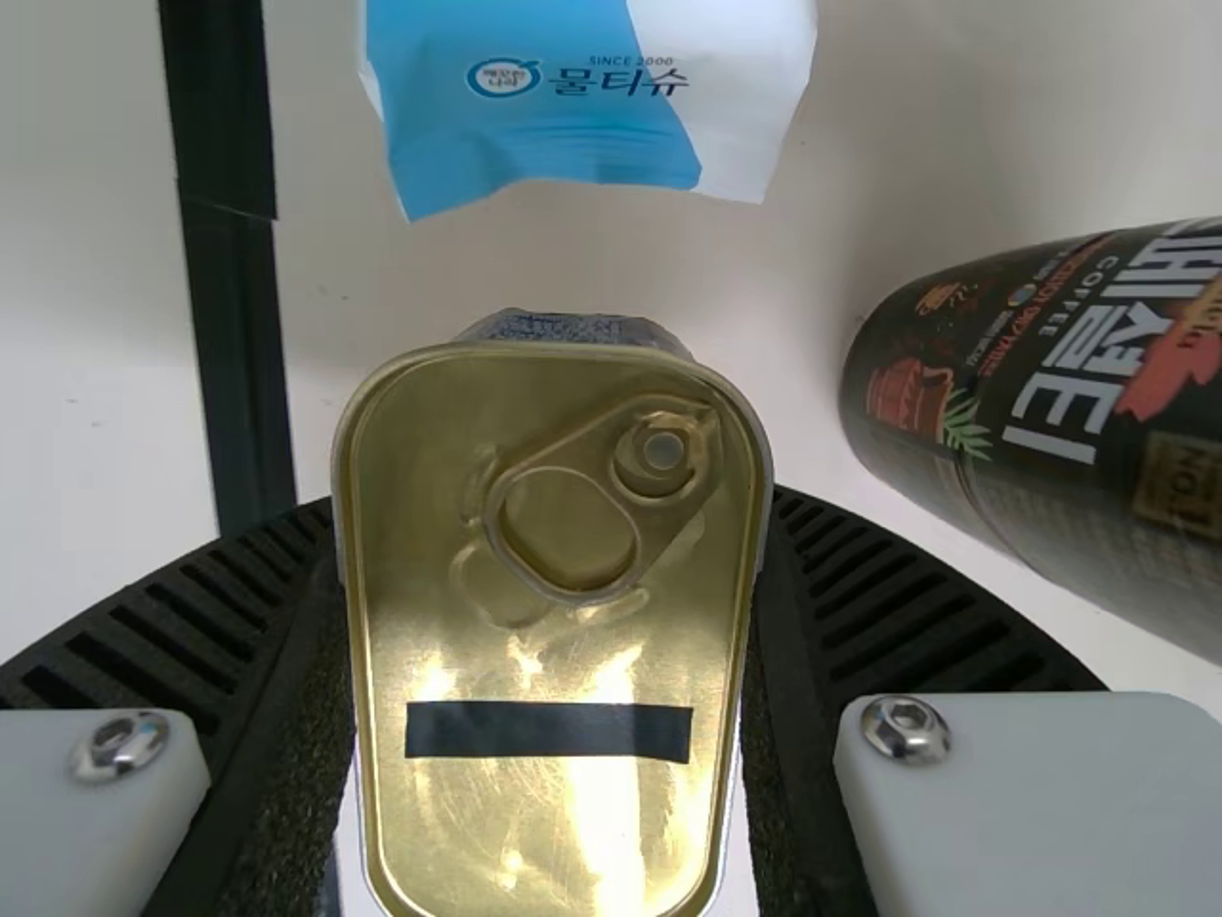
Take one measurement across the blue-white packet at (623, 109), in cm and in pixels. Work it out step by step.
Physical size ≈ 7.9 cm
Edges: (377, 109), (793, 109)
Apparent size = 793 - 377 = 416 px
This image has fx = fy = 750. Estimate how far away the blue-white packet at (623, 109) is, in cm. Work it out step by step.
Depth = focal length × physical size / apparent size = 750 × 7.9 / 416 = 14.2 cm
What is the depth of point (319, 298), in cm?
17.0
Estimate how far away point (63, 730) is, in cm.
6.3
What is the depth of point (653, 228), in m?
0.183
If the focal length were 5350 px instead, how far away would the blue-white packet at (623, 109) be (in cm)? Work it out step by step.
Depth = focal length × physical size / apparent size = 5350 × 7.9 / 416 = 101.6 cm
